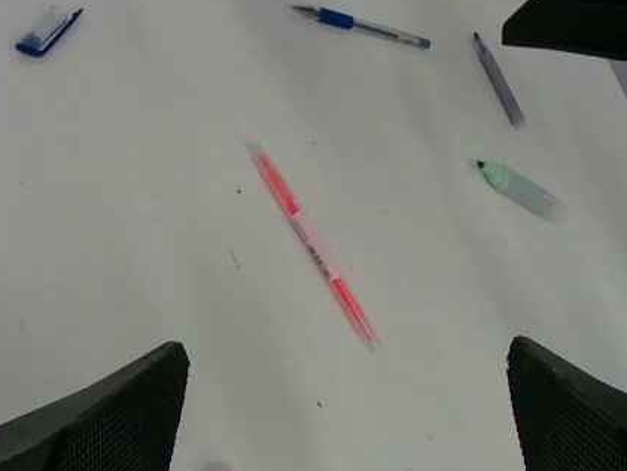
To land on the blue pen @ <319, 15>, should the mint green tube move up or down on screen? up
Does a forward move of 30 in leave the gripper's fingertips short of the blue pen @ <319, 15>? Return a boolean. false
If we moved the mint green tube instead of the camera, which way sideways would it need to go to be horizontally centred in the photo? left
Which side of the blue pen @ <319, 15> are the gripper jaws on in the image, right or left? right
Across the image, toward the red pen @ <303, 225>, which way does the mint green tube need to go? Left or right? left
